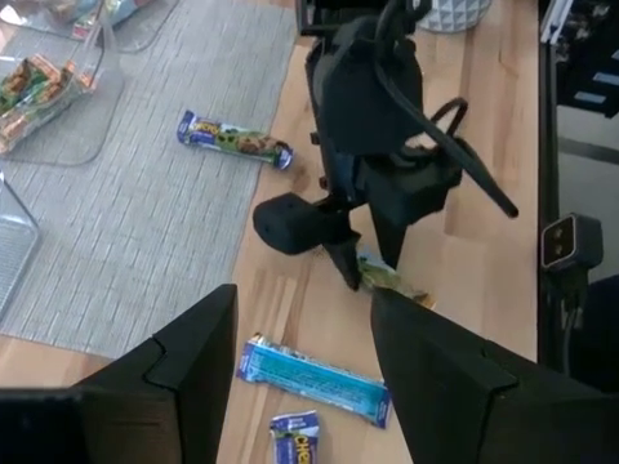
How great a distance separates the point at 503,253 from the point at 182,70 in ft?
1.39

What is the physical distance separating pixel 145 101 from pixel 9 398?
51.1 centimetres

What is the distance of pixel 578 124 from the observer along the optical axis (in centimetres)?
157.4

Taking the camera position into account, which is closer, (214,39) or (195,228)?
(195,228)

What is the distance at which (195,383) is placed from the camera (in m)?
0.06

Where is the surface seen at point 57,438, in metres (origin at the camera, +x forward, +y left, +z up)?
(0.033, 0.021, -0.017)

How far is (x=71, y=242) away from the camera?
400mm

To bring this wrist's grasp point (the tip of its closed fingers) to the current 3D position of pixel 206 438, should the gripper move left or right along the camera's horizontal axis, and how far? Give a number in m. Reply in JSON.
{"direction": "left", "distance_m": 0.019}

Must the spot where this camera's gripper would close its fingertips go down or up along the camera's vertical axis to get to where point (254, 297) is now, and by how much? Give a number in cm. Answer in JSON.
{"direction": "down", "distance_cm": 4.2}

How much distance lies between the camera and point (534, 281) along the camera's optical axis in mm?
431

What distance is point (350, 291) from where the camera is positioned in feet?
1.34

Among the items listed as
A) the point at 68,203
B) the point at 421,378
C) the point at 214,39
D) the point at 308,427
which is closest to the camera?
the point at 421,378

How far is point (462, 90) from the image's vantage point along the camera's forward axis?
1.744 feet

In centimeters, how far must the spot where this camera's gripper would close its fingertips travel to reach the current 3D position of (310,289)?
29.7

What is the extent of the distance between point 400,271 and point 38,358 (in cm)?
34.9

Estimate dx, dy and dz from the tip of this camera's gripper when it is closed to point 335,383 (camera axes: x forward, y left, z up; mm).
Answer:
(247, -21, -109)

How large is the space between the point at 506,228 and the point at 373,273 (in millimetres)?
160

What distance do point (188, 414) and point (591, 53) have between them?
746mm

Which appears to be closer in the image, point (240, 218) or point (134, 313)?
point (134, 313)

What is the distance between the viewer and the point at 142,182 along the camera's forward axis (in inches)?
17.16

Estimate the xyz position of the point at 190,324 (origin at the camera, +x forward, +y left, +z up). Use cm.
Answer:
(7.9, 2.3, -1.8)

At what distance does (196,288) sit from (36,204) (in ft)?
0.65

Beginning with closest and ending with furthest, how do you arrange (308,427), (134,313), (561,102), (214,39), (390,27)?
(390,27) → (308,427) → (134,313) → (214,39) → (561,102)

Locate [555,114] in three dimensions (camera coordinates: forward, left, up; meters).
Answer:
(0.530, -0.295, 0.143)

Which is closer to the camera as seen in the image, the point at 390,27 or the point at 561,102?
the point at 390,27

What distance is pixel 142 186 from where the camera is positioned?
43.4cm

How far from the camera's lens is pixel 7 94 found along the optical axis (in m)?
0.44
